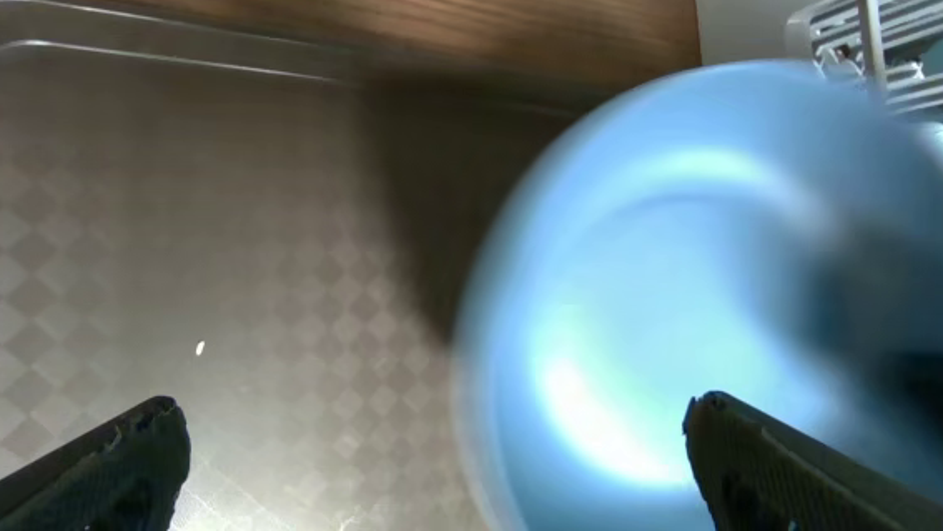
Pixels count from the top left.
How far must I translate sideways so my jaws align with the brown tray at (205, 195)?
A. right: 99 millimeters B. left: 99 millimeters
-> B
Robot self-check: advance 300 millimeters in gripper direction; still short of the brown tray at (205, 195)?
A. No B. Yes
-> A
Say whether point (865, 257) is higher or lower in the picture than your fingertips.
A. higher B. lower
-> A
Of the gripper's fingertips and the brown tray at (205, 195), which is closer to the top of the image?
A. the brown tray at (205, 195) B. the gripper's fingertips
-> A
